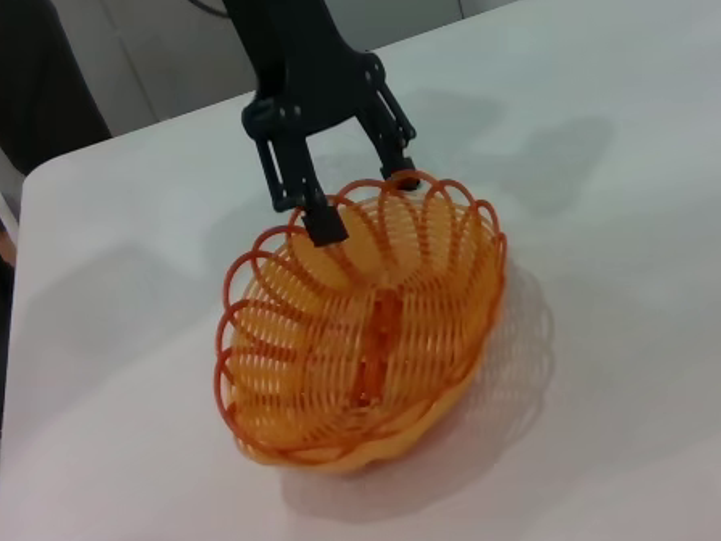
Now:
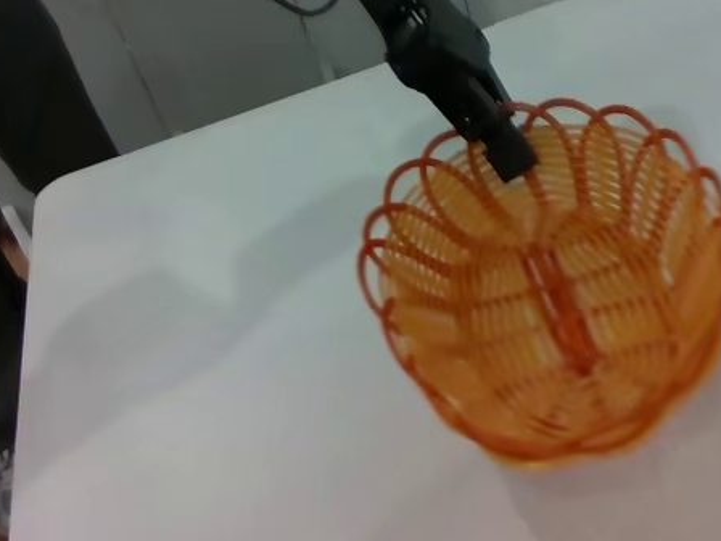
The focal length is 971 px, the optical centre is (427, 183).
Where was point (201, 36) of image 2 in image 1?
[192, 22]
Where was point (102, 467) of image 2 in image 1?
[86, 447]
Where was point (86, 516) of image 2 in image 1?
[70, 494]
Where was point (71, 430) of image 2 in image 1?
[56, 410]
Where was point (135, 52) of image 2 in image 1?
[125, 37]
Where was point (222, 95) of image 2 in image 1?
[213, 82]
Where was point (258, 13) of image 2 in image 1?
hidden
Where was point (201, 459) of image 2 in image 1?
[186, 439]
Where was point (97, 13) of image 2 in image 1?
out of view
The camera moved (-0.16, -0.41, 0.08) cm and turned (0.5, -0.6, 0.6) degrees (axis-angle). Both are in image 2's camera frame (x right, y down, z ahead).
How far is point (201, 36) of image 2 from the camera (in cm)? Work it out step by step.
Match in image 1: (192, 22)
Lens distortion: small
With the camera's turn undone = (192, 22) rotated by (-0.5, 0.6, -0.6) degrees = (201, 33)
Disparity in y = 33 − 36 = -3 px, too small to triangulate
Depth by eye ≈ 205.2 cm
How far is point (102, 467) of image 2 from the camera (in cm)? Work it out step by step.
Match in image 1: (86, 447)
Lens distortion: small
With the camera's turn undone = (86, 447) rotated by (-0.5, 0.6, -0.6) degrees = (99, 459)
Disparity in y = 459 − 467 = -8 px, too small to triangulate
Depth by eye ≈ 49.1 cm
